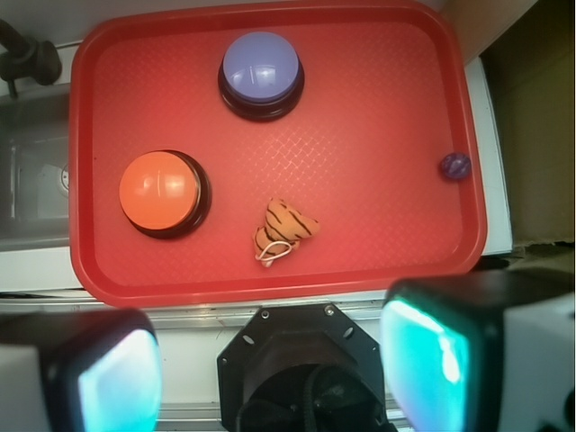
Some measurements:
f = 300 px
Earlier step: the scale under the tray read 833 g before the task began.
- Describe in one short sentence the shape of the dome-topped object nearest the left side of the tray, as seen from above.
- It looks round from above.
- The ball at (454,166) closer than 50 centimetres to the lens?
- yes
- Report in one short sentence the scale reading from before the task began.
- The scale read 833 g.
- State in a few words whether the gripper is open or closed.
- It is open.
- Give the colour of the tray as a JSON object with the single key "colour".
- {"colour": "red"}
